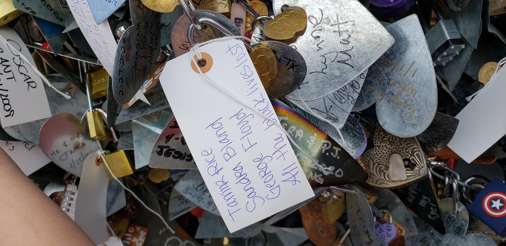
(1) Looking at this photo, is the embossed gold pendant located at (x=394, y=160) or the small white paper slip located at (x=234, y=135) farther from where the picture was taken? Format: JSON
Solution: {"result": "embossed gold pendant"}
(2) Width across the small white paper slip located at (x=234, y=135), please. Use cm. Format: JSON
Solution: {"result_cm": 5.7}
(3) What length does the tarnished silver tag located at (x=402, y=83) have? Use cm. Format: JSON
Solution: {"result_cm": 8.0}
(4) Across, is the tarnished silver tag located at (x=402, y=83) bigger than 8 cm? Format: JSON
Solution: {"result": false}
